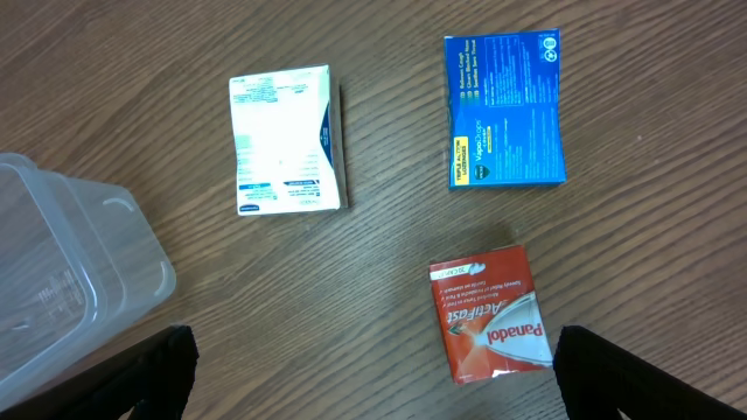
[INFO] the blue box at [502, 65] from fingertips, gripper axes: Right: 9.5 cm, up: 5.2 cm and forward: 22.1 cm
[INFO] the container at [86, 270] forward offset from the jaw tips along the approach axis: 12.4 cm
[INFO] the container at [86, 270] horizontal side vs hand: Left
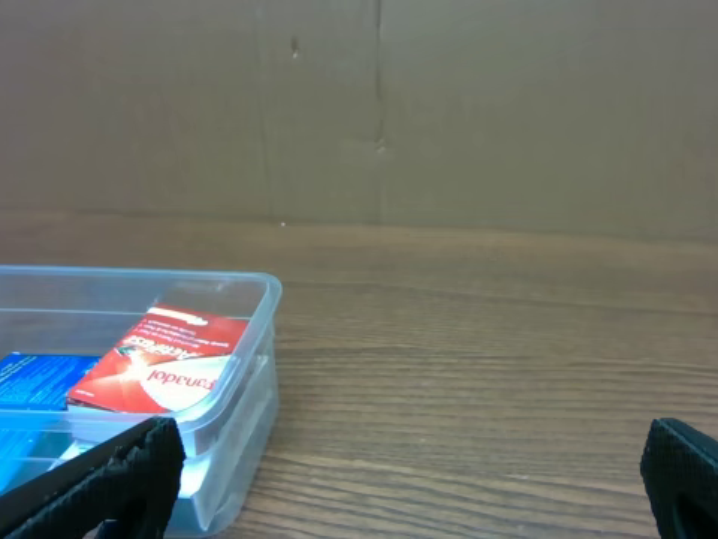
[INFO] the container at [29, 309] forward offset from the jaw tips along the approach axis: 22.8 cm
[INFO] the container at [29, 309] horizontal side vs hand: Left
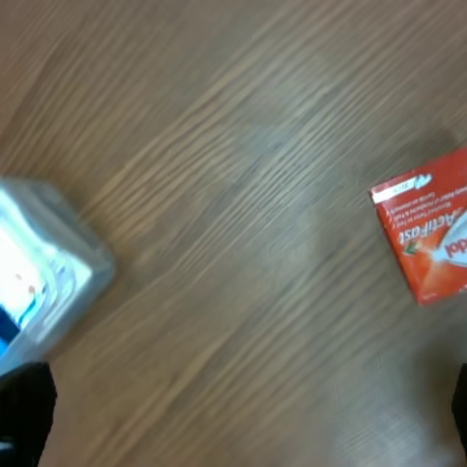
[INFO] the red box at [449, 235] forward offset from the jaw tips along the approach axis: 18.1 cm
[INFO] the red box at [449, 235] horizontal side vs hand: Right
